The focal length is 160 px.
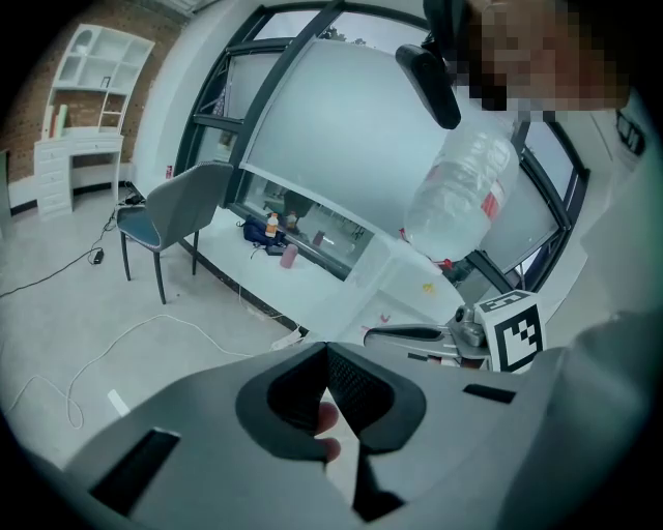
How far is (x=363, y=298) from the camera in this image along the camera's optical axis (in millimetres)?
419

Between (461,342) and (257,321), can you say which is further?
(257,321)

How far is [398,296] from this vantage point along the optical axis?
1.292 ft

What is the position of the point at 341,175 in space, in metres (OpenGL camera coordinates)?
(0.079, 0.585, -0.935)

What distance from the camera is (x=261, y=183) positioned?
1179mm

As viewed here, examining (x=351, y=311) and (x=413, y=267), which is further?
(x=351, y=311)

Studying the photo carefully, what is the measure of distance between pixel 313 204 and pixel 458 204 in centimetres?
97.8

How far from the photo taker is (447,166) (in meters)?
0.329

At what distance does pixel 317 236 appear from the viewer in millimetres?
1225

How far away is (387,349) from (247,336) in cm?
92.9

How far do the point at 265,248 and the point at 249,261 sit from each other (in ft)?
0.439

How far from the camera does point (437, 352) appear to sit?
126mm

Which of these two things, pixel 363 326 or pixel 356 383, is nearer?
pixel 356 383

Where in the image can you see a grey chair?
[171,212]

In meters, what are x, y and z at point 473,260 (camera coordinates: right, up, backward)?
(0.949, 0.032, -0.812)

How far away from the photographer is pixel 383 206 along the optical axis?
93.5cm

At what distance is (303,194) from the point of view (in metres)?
1.036

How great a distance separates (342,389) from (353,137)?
3.819 ft
